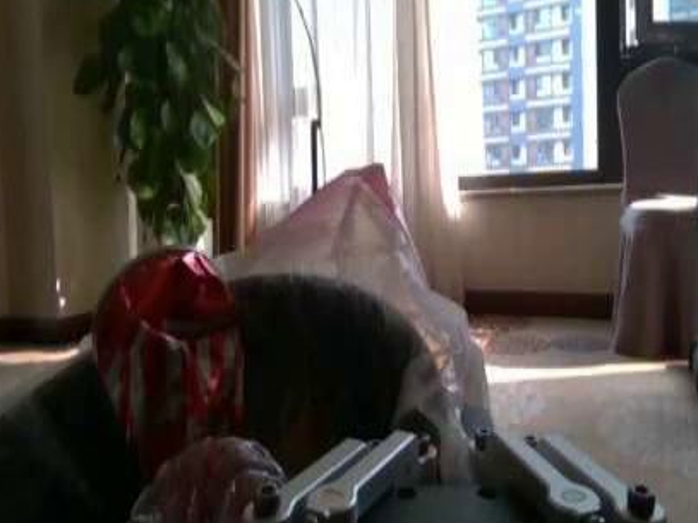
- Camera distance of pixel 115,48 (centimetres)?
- approximately 266.5 centimetres
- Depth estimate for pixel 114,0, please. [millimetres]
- approximately 3097 millimetres
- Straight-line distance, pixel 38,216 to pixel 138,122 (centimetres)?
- approximately 69.4 centimetres
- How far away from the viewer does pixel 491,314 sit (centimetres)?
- approximately 278.1 centimetres
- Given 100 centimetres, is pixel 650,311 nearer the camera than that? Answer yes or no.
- no
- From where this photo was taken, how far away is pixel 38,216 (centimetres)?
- approximately 289.6 centimetres
